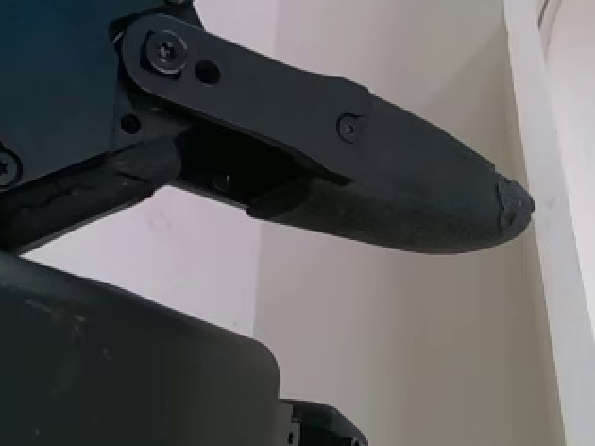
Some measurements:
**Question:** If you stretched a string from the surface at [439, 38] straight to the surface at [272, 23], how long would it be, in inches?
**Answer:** About 7.0 inches.

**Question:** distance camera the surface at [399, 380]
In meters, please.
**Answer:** About 0.646 meters.

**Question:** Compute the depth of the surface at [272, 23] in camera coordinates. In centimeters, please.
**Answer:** About 79.8 centimeters.

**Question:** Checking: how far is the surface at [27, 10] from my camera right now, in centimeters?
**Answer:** About 8.0 centimeters.

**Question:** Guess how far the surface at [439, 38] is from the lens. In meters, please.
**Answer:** About 0.790 meters.

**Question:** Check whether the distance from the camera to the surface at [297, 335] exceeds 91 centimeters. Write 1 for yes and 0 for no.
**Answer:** 0

